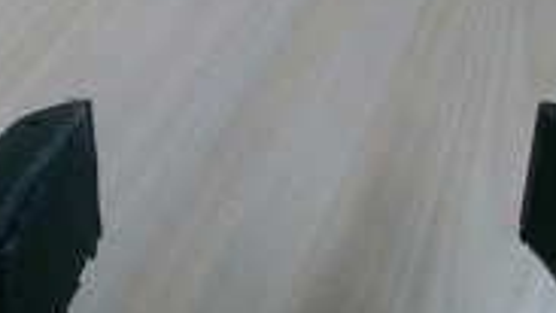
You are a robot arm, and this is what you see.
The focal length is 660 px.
Prompt: Which is closest to the camera between pixel (390,247) and pixel (171,10)?
Response: pixel (390,247)

Prompt: i need the depth for pixel (7,80)
Measure in cm.
Response: roughly 16.1 centimeters

Prompt: Which one is closer up, pixel (74,28) or pixel (284,293)?
Response: pixel (284,293)

Prompt: How much is the distance from pixel (466,192) to pixel (284,293)? Measure in cm.
Response: roughly 5.0 centimeters

Prompt: From this vantage point, how far off is pixel (466,192)? Measure in cm.
Response: roughly 15.8 centimeters

Prompt: Determine whether pixel (445,299) is positioned at a distance of less than 7.4 centimeters from the camera. Answer yes or no.
Response: no

Prompt: Next, the distance between pixel (445,299) and pixel (390,247). Measure in cm.
Response: roughly 1.6 centimeters

Prompt: Could you work out the distance between pixel (74,28) and pixel (7,80)? Measure in cm.
Response: roughly 2.2 centimeters

